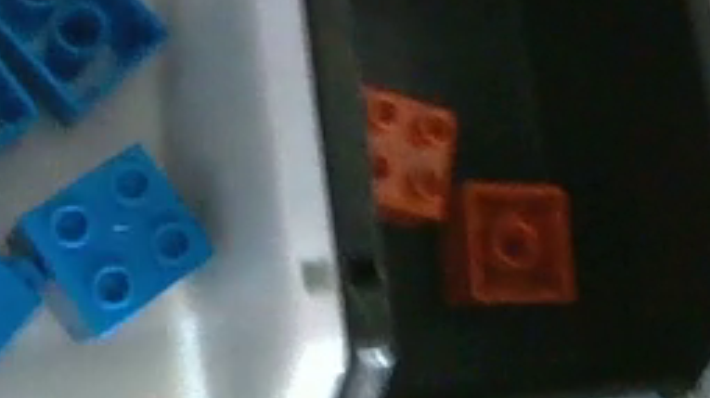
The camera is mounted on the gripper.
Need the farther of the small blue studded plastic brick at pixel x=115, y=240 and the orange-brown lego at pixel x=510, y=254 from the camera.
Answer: the orange-brown lego
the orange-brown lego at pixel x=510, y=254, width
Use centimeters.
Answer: ~3.6 cm
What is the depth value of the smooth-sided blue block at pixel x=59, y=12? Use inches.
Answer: ~10.9 in
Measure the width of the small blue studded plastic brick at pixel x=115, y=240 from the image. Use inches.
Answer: ~1.4 in
